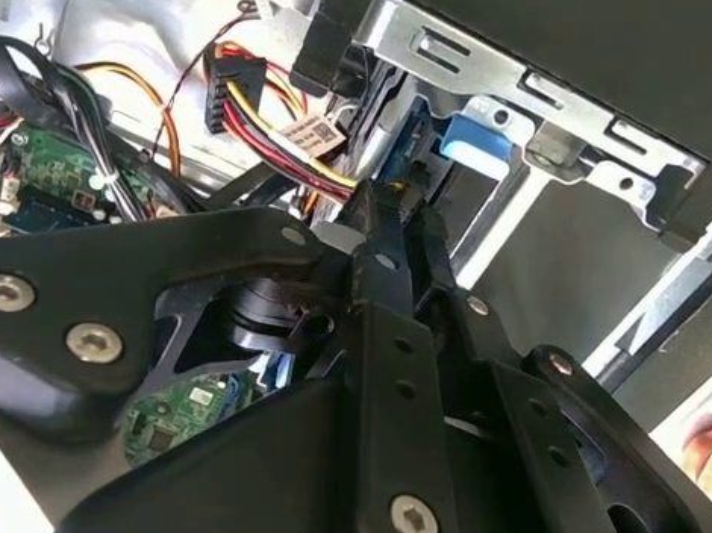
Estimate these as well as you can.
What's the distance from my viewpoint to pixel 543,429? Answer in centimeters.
around 8.8 centimeters

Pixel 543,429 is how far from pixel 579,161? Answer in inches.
around 3.2 inches

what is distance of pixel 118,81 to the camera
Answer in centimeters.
around 29.2 centimeters

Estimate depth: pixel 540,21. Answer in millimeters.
around 113 millimeters

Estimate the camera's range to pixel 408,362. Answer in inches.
around 3.5 inches

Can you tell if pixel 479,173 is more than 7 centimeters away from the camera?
yep

